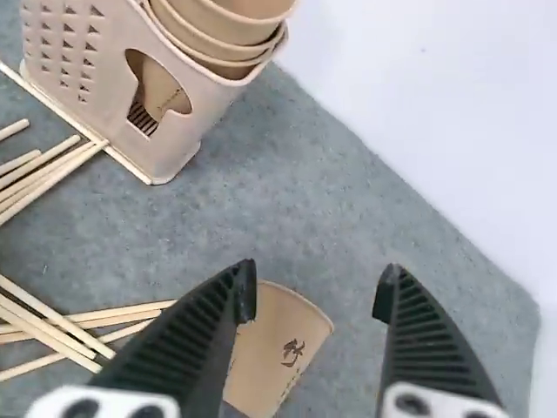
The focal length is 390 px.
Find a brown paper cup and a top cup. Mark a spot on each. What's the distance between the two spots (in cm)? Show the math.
Brown paper cup: at (275, 347), depth ≈ 28.1 cm
Top cup: at (237, 22), depth ≈ 18.2 cm
Difference across the image ≈ 18.6 cm
Depth difference = 28.1 - 18.2 = 9.9 cm
Distance = √(difference across the image² + depth difference²) = √(18.6² + 9.9²) = 21.1 cm
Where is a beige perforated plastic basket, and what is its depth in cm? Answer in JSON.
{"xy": [78, 41], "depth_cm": 23.7}
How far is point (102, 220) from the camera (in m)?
0.303
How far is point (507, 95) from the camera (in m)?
0.375
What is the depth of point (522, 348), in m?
0.527
